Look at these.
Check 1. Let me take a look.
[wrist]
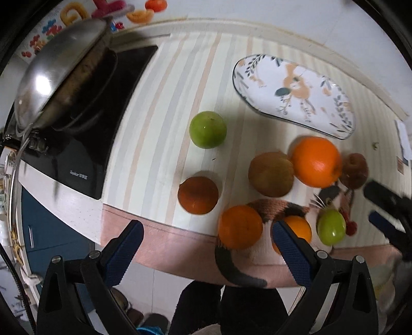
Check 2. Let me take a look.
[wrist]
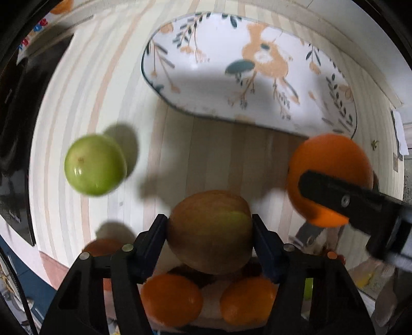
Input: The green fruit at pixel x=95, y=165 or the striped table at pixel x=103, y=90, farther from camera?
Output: The striped table.
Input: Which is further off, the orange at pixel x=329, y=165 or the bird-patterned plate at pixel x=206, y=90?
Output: The bird-patterned plate.
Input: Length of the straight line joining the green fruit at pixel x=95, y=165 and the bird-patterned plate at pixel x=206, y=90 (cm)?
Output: 11.5 cm.
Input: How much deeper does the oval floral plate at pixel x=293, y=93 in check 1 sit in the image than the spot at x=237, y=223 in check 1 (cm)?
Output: 5.8 cm.
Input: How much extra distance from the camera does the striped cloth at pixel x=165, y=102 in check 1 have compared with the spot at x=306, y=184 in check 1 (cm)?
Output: 5.9 cm.
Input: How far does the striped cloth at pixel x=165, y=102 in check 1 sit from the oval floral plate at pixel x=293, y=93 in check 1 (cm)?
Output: 25.8 cm.
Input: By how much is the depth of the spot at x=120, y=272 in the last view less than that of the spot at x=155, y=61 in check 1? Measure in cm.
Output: 24.1 cm.
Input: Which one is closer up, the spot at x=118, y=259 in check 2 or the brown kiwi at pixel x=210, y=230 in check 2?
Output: The spot at x=118, y=259 in check 2.
